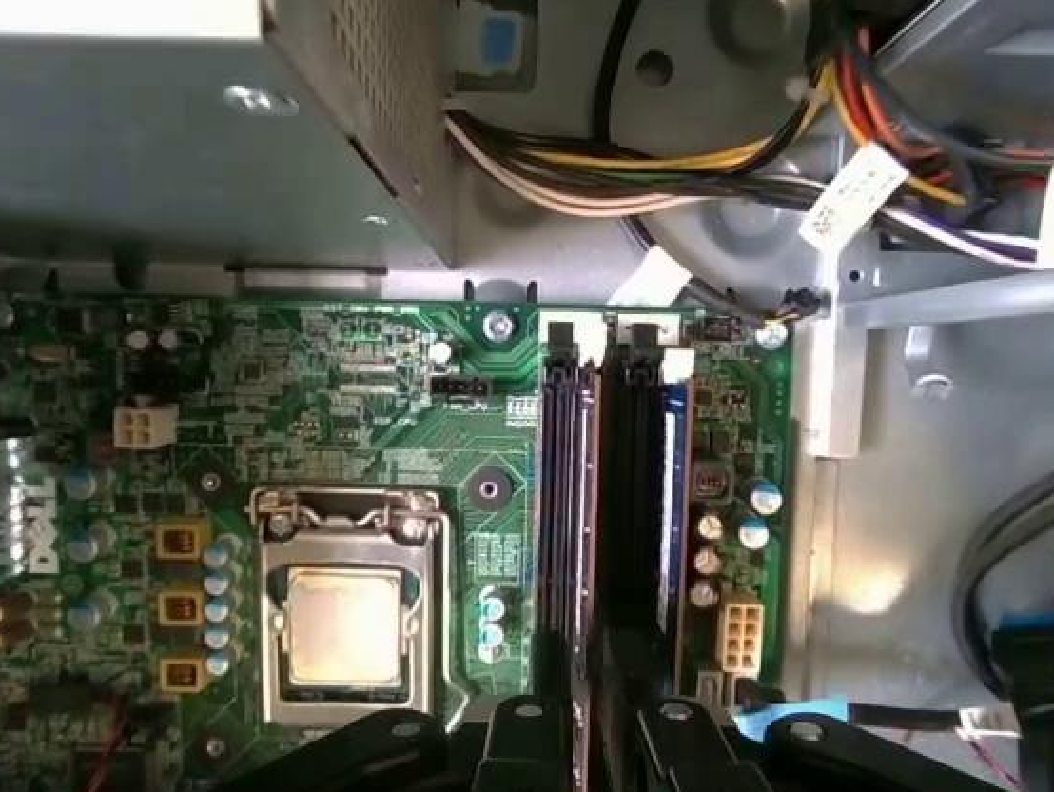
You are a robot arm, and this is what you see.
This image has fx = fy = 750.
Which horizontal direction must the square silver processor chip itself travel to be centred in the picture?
right

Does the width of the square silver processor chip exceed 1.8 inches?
nope

